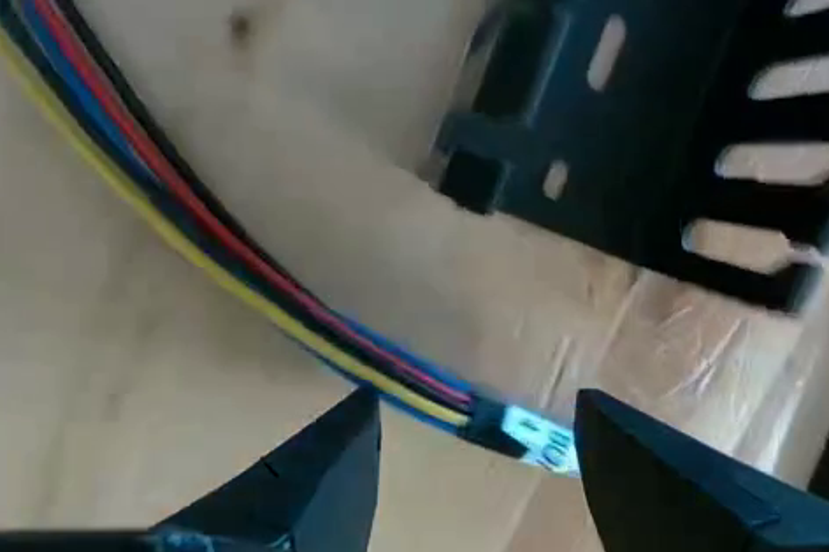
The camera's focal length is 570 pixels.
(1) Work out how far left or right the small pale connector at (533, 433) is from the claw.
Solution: 1.3 cm to the right
